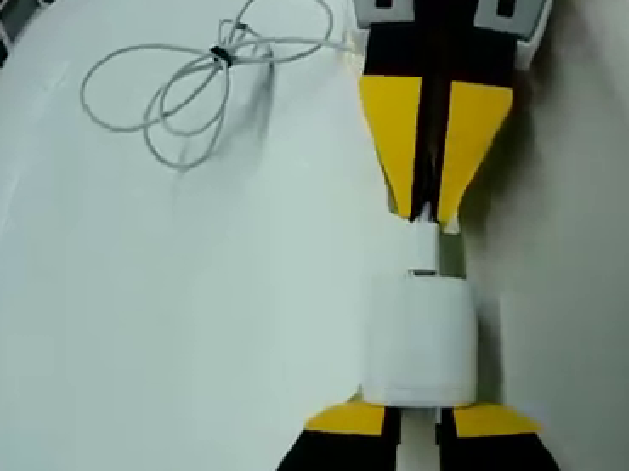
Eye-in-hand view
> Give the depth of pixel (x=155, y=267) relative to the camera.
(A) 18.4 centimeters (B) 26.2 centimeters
(A)
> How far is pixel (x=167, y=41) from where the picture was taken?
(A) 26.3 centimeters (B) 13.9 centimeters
(A)
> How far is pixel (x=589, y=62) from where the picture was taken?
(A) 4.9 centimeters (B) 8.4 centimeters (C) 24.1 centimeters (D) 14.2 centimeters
(D)
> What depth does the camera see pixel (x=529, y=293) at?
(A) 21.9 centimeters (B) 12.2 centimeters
(B)
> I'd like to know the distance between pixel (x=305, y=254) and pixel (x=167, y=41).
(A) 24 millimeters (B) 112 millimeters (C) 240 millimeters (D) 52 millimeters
(C)
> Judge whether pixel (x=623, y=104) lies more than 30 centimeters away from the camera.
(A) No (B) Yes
(A)
